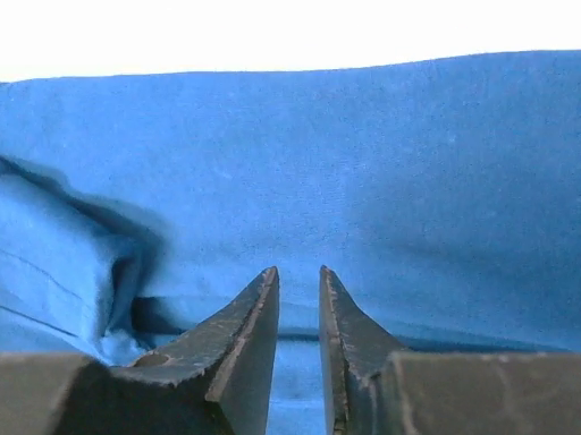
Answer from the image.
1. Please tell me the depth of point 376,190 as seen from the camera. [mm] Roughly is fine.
The depth is 169 millimetres.
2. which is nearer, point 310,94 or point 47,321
It's point 310,94.
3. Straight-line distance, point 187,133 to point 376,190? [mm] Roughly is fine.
Estimated: 87 millimetres.
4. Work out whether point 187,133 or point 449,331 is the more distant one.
Point 187,133 lies farther out.
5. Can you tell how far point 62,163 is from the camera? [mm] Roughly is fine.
I'd say 238 millimetres.
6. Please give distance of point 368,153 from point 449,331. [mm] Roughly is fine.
Best guess: 76 millimetres.
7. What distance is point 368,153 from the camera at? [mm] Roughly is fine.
The depth is 169 millimetres.
